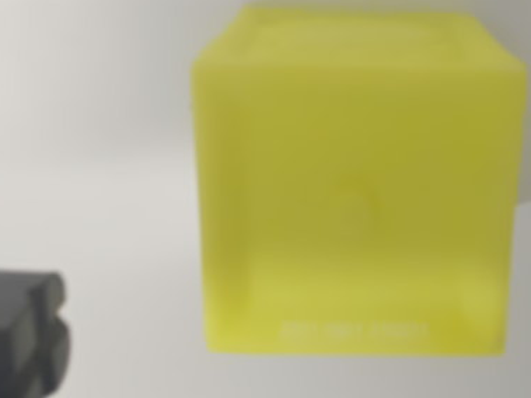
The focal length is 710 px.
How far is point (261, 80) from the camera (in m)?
0.115
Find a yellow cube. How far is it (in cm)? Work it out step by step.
Location: (357, 135)
Edge pixels: (199, 179), (515, 184)
Span in pixels = √((515 - 199)² + (184 - 179)²) = 316 px
Physical span ≈ 5.4 cm
Distance from the camera = focal length · physical span / span in pixels = 710 · 5.4 / 316 = 12.1 cm
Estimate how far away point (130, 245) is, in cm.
18.1
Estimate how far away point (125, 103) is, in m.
0.170
